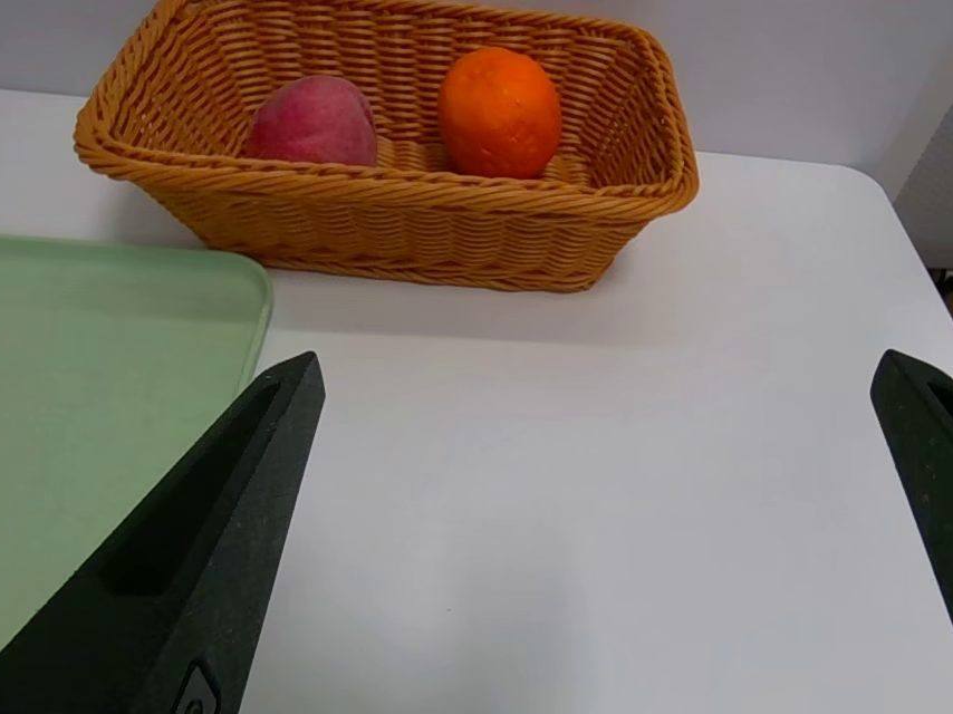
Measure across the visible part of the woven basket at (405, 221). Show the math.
Real size: about 29.2 cm
Edge pixels: (85, 106), (695, 169)
Size in the image = sqrt((695 - 85)^2 + (169 - 106)^2) = 613 px
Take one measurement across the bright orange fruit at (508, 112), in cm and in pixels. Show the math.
Real size: about 7.0 cm
Edge pixels: (438, 112), (560, 112)
Size in the image = 560 - 438 = 122 px
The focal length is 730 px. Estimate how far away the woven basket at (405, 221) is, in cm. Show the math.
Distance from the camera = focal length * real size / size in the image = 730 * 29.2 / 613 = 34.8 cm
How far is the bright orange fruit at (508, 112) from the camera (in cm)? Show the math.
Distance from the camera = focal length * real size / size in the image = 730 * 7.0 / 122 = 41.9 cm
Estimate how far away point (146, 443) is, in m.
0.325
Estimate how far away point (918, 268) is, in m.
0.476
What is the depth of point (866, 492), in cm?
35.5
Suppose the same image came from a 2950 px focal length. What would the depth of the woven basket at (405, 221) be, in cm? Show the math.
Distance from the camera = focal length * real size / size in the image = 2950 * 29.2 / 613 = 140.5 cm
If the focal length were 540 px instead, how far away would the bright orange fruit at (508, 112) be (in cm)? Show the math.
Distance from the camera = focal length * real size / size in the image = 540 * 7.0 / 122 = 31.0 cm
